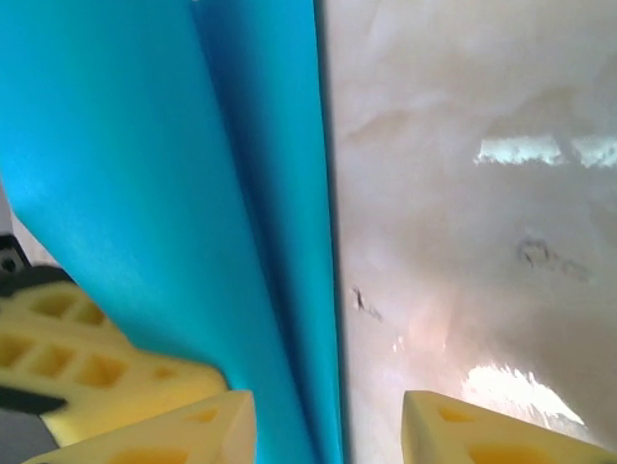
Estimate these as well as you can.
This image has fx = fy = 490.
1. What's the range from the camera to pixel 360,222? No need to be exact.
13cm
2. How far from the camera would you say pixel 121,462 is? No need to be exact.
7cm
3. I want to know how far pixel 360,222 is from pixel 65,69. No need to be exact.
8cm
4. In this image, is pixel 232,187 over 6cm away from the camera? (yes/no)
yes
